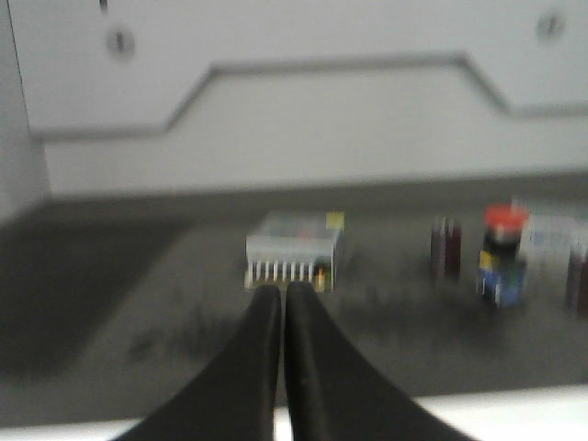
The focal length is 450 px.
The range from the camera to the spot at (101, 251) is 61.1 centimetres.
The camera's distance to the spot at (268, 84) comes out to 92.3 centimetres.
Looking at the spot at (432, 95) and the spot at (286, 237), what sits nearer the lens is the spot at (286, 237).
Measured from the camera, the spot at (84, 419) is 29.2 centimetres away.
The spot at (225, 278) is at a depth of 50.1 centimetres.
